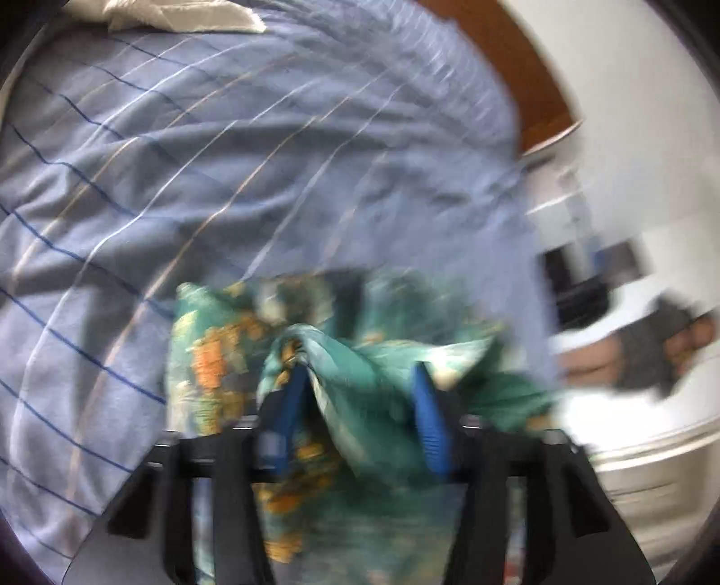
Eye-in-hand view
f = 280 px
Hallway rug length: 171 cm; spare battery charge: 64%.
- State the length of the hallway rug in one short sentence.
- The hallway rug is 171 cm long.
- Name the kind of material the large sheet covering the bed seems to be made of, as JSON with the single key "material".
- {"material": "fabric"}
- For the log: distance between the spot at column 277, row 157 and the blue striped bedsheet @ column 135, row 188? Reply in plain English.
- roughly 11.8cm
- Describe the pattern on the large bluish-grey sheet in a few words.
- Crossing dark blue, white and tan lines
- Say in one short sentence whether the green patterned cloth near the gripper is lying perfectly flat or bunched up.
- The green patterned cloth is bunched up between the gripper's fingers.
